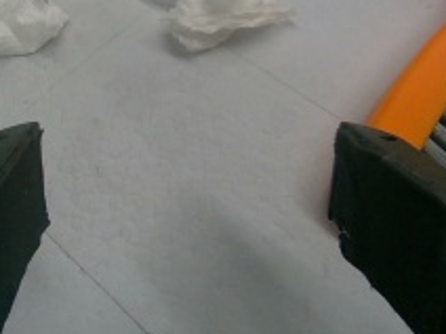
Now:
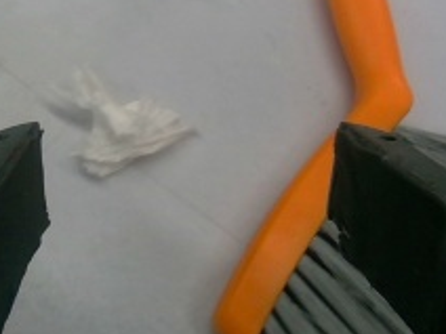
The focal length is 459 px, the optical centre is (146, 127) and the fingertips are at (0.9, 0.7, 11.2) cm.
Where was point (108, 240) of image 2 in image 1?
[198, 114]
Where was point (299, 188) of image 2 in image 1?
[411, 78]
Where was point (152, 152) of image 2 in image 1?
[252, 26]
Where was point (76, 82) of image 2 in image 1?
out of view
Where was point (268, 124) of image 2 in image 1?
[370, 20]
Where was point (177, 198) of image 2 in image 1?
[276, 80]
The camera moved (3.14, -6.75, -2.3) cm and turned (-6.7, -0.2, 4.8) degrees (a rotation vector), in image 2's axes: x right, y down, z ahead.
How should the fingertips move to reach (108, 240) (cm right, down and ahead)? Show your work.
Match in image 1: (198, 114)
Lens distortion: small
With the camera's turn undone = (198, 114) rotated by (6.7, 0.2, -4.8) degrees = (197, 55)
Parallax in y = 55 - 240 = -185 px
Pixels from centre = 55 - 127 = -72 px
Depth = (focal length × move down - pixels from centre × move ahead) / parallax = (459 × (-6.75) - (-72) × (-2.3)) / (-185) = (-3098.25 - 165.6) / (-185) = -3263.85 / (-185) = 17.6 cm
Right of the camera = (x - centre x) × depth / focal length = (108 - 146) × 17.6 / 459 = -1.5 cm
Down from the camera = (y - centre y) × depth / focal length = (240 - 127) × 17.6 / 459 = 4.3 cm
Offset = (right, down, depth) - fingertips = (-1.5, 4.3, 17.6) - (0.9, 0.7, 11.2) = (-2.4, 3.6, 6.4) cm
Is that point where the fingertips would close? no
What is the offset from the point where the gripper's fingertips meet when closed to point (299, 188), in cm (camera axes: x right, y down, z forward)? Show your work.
Match in image 1: (411, 78)
Lens distortion: small
With the camera's turn undone = (411, 78) rotated by (6.7, 0.2, -4.8) degrees = (412, 0)
Parallax in y = 0 - 188 = -188 px
Pixels from centre = 0 - 127 = -127 px
Depth = (focal length × move down - pixels from centre × move ahead) / parallax = (459 × (-6.75) - (-127) × (-2.3)) / (-188) = (-3098.25 - 292.1) / (-188) = -3390.35 / (-188) = 18.0 cm
Right of the camera = (x - centre x) × depth / focal length = (299 - 146) × 18.0 / 459 = 6.0 cm
Down from the camera = (y - centre y) × depth / focal length = (188 - 127) × 18.0 / 459 = 2.4 cm
Offset = (right, down, depth) - fingertips = (6.0, 2.4, 18.0) - (0.9, 0.7, 11.2) = (5.1, 1.7, 6.8) cm
Is that point where the fingertips would close? no
